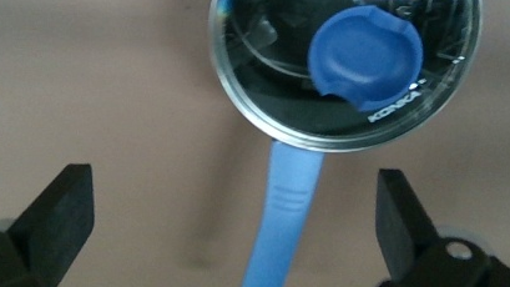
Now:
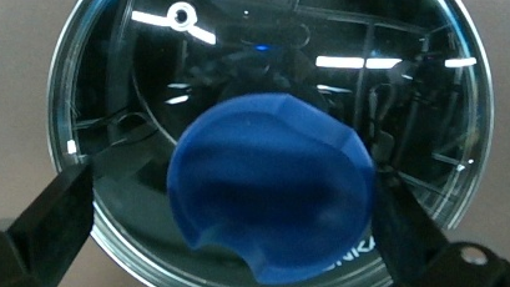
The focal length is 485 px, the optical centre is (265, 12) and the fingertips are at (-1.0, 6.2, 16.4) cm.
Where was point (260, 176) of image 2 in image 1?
[359, 52]
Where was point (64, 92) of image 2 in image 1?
[224, 20]
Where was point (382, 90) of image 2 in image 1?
[404, 10]
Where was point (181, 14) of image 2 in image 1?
out of view
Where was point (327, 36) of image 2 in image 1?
out of view
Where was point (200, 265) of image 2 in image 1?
[305, 123]
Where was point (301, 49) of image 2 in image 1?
out of view
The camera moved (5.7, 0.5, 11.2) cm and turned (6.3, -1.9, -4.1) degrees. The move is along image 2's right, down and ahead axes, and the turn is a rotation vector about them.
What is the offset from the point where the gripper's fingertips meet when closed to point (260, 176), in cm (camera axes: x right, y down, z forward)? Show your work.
In image 1: (359, 52)
Lens distortion: small
Without the rotation = (359, 52) rotated by (-6.3, 1.9, 4.1) degrees = (372, 114)
Parallax in x = 372 - 260 = 112 px
Pixels from centre = 372 - 265 = 107 px
Depth = (focal length × move right - pixels from centre × move ahead) / parallax = (485 × 5.7 - 107 × 11.2) / 112 = (2764.5 - 1198.4) / 112 = 1566.1 / 112 = 14.0 cm
Right of the camera = (x - centre x) × depth / focal length = (260 - 265) × 14.0 / 485 = -0.1 cm
Down from the camera = (y - centre y) × depth / focal length = (176 - 12) × 14.0 / 485 = 4.7 cm
Offset = (right, down, depth) - fingertips = (-0.1, 4.7, 14.0) - (-1.0, 6.2, 16.4) = (0.9, -1.5, -2.4) cm
Between the fingers? maybe
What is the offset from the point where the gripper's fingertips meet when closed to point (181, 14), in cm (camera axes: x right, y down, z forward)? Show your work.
In image 1: out of view, so can't triangulate
Depth ≈ 19.5 cm
Right of the camera = (x - centre x) × depth / focal length = (181 - 265) × 19.5 / 485 = -3.4 cm
Down from the camera = (y - centre y) × depth / focal length = (14 - 12) × 19.5 / 485 = 0.1 cm
Offset = (right, down, depth) - fingertips = (-3.4, 0.1, 19.5) - (-1.0, 6.2, 16.4) = (-2.4, -6.1, 3.1) cm
Between the fingers? no
